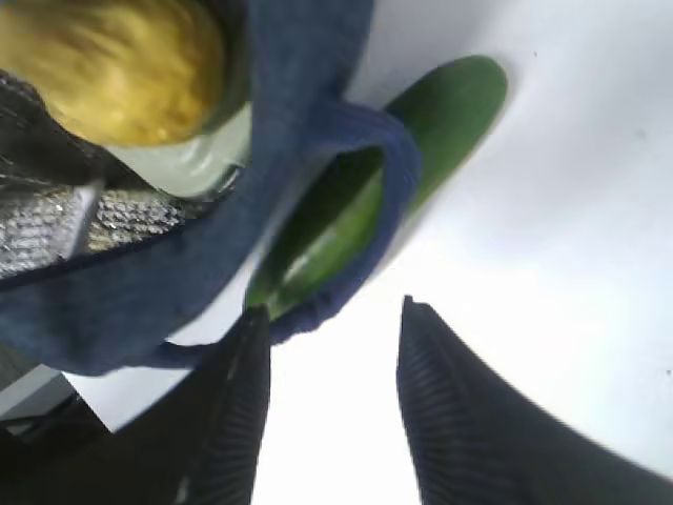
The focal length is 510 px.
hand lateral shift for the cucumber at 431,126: 4.8 cm to the right
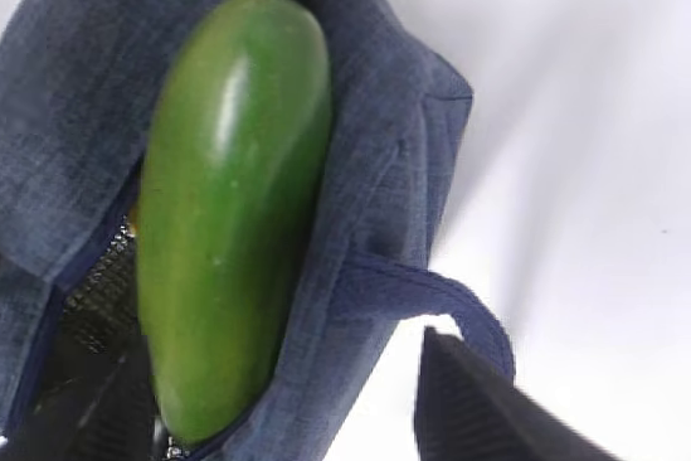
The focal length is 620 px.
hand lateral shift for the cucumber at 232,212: 1.1 cm to the left
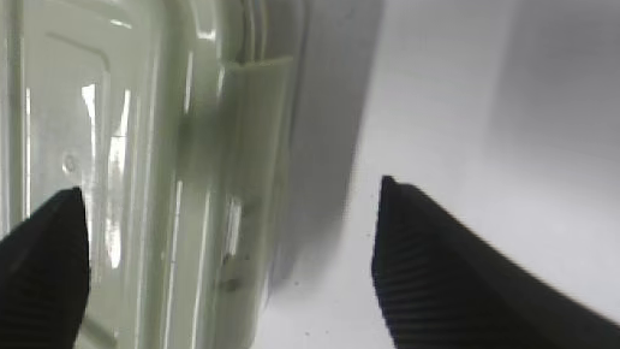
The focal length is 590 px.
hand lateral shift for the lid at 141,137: 2.3 cm to the left
